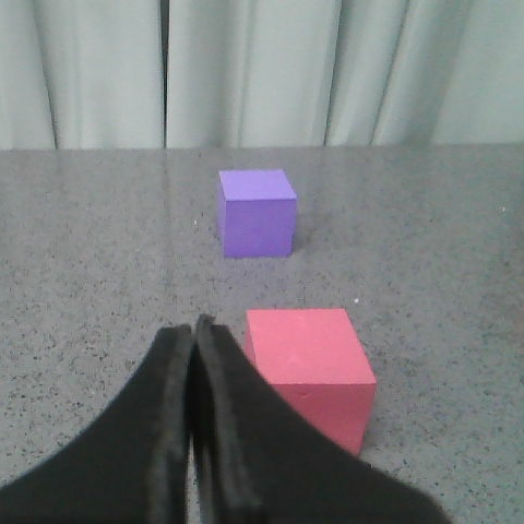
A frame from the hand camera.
1. left or right of the jaws: the purple cube
Format: JSON
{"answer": "right"}
2. 18 cm forward along the gripper axis — would that still leave it short of the purple cube? Format: JSON
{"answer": true}
